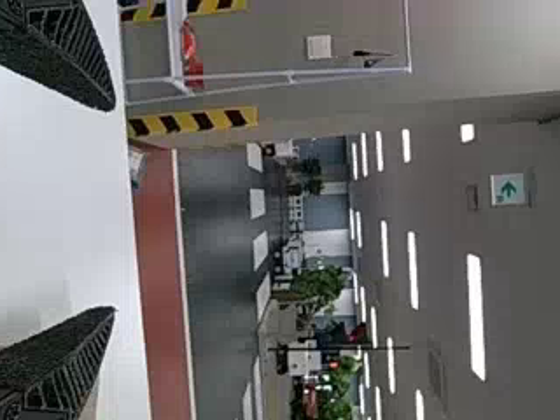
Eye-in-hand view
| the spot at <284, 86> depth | 205 centimetres |
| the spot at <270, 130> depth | 236 centimetres |
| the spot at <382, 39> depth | 200 centimetres |
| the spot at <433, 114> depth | 231 centimetres |
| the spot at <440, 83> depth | 197 centimetres |
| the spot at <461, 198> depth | 426 centimetres |
